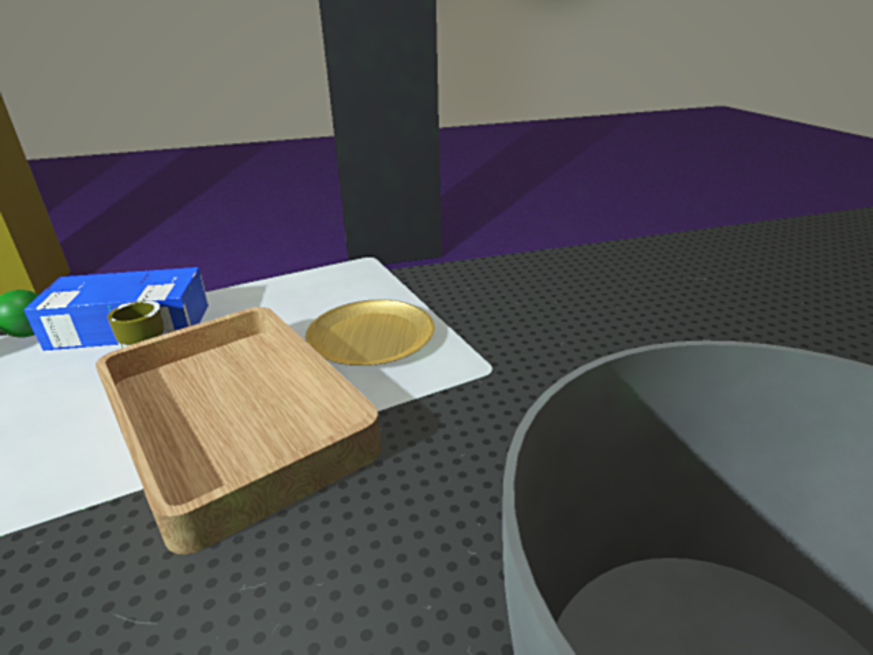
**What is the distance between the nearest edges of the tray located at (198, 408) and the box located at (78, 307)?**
44 mm

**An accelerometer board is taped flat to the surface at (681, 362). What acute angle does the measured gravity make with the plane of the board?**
1 deg

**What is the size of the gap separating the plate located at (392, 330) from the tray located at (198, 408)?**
13 mm

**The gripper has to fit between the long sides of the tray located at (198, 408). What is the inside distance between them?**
161 mm

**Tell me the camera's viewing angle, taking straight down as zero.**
60 deg

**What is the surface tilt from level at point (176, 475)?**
0 deg

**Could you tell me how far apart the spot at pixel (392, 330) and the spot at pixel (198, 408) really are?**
225 mm

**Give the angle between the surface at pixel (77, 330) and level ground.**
90 deg

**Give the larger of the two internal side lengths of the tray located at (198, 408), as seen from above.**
243 mm

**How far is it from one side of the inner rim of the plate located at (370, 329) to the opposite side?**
140 mm

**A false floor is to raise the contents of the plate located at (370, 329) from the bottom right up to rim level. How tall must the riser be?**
9 mm

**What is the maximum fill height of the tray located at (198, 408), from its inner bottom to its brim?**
30 mm

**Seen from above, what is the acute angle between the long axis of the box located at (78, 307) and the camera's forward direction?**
84 deg

